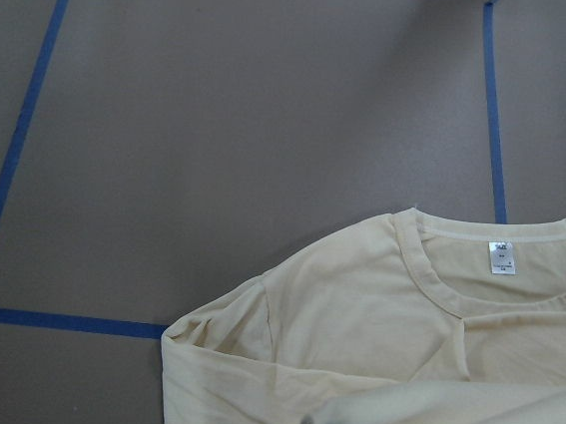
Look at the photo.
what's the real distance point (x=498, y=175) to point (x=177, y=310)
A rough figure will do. 0.27 m
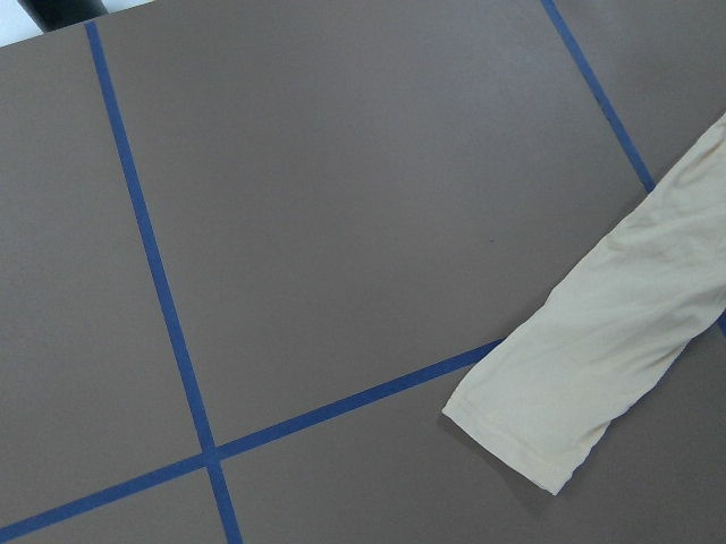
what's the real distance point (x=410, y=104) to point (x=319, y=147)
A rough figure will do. 0.09 m
